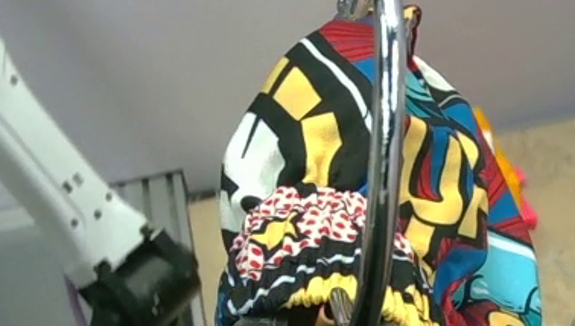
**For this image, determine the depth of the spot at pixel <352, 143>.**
Roughly 150 millimeters.

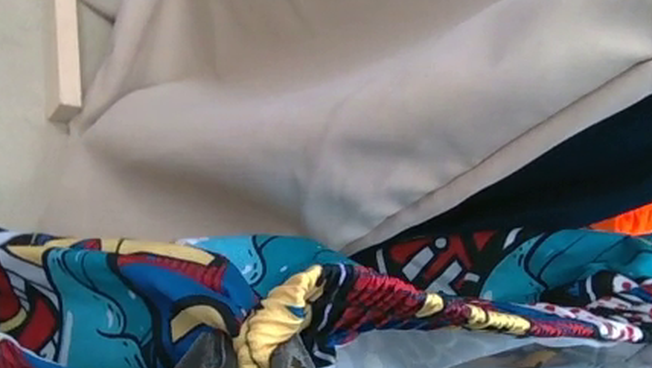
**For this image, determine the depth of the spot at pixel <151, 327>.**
Roughly 173 millimeters.

